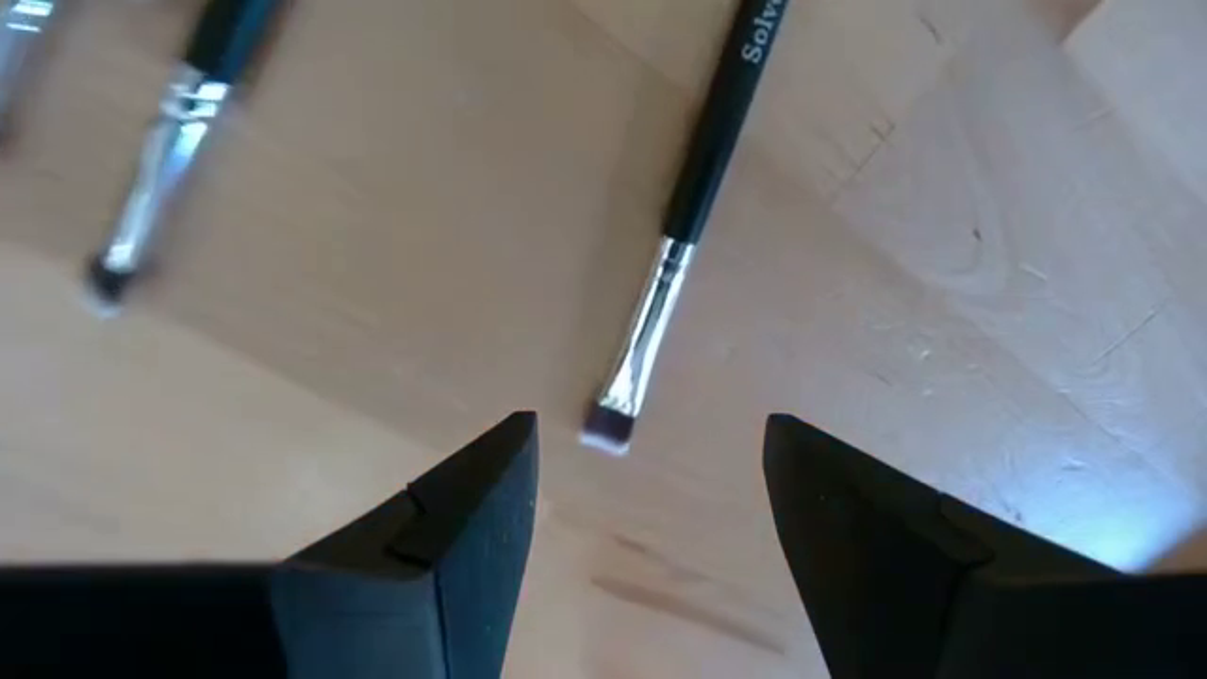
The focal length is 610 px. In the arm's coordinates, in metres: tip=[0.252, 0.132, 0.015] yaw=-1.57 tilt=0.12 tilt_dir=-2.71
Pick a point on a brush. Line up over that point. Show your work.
Brush: pixel (689, 208)
Going straight down, the gripper lands at: (643, 361)
Error right in the image ≈ 0.007 m
Error up in the image ≈ 0.035 m
Image right, in the arm's axes = (cos(yaw), sin(yaw)) = (cos(-1.57), sin(-1.57)) = (0.001, -1.000)
Image up, in the arm's axes = (-sin(yaw), cos(yaw)) = (1.000, 0.001)
Move = error right · image right + error up · image up = 0.007 · (0.001, -1.000) + 0.035 · (1.000, 0.001) = (0.035, -0.007) m
Target = tip + move = (0.252, 0.132) + (0.035, -0.007) = (0.287, 0.125) m
Distance to move = √(0.035² + (-0.007)²) = 0.036 m
Lined up before moving (within 0.02 m)? 0.036 ≥ 0.02, so no
